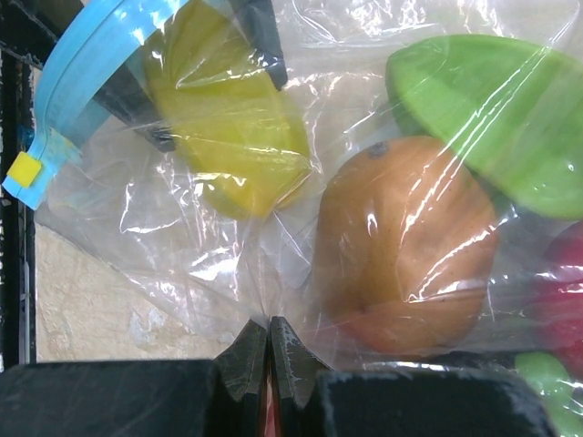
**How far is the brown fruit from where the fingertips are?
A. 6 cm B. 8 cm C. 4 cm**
A

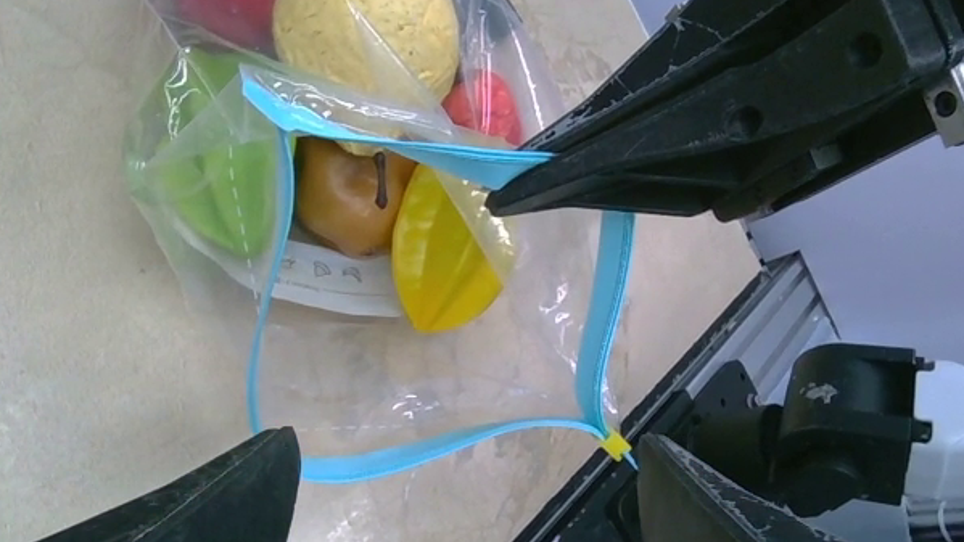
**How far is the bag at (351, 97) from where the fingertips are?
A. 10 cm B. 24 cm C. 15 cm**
A

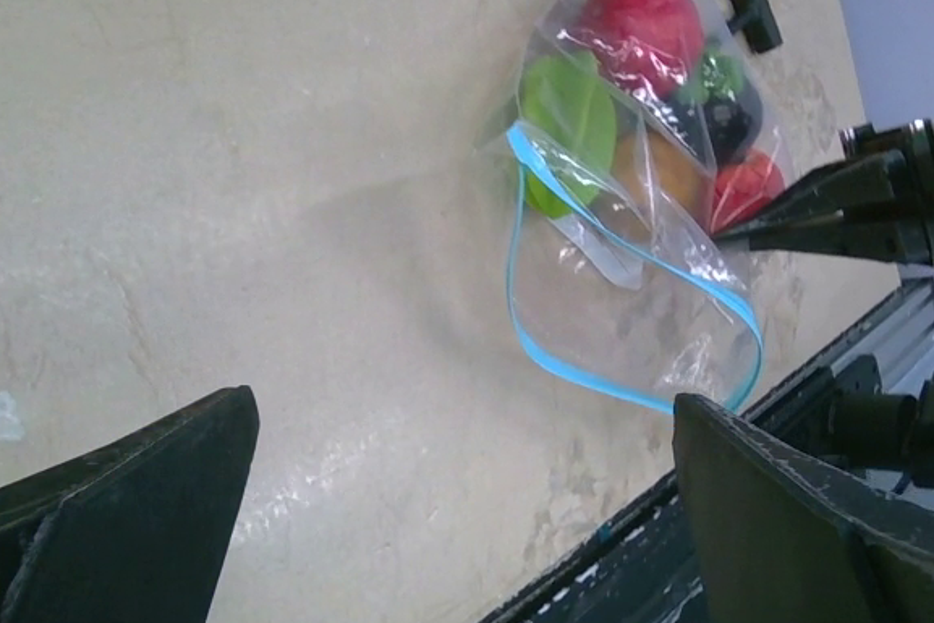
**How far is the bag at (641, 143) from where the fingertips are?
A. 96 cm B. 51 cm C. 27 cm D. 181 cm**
C

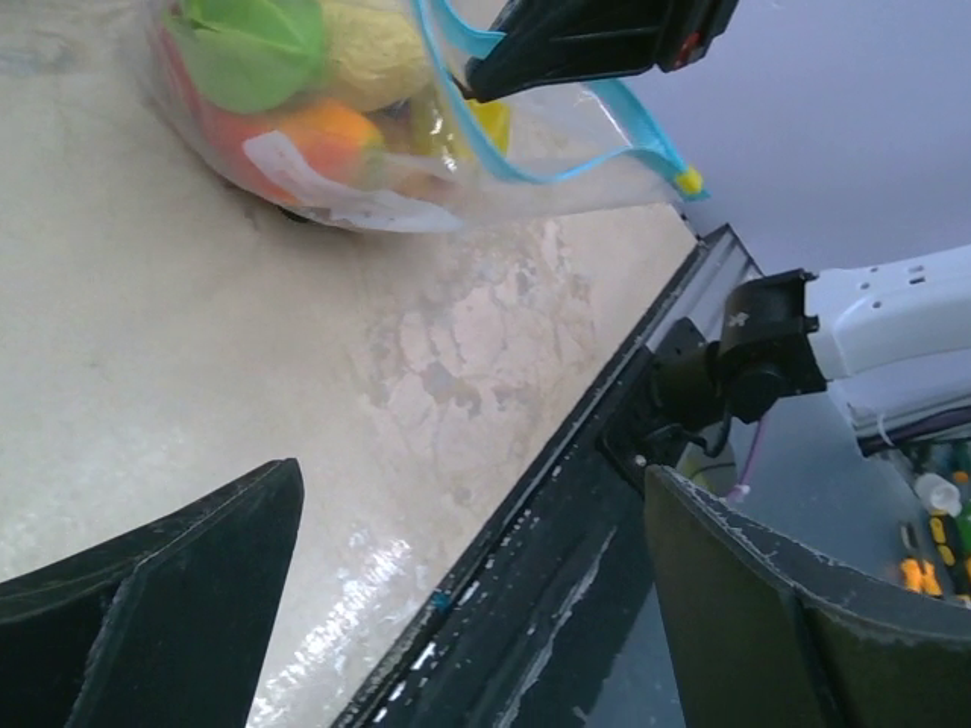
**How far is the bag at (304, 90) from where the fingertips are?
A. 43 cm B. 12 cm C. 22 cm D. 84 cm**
C

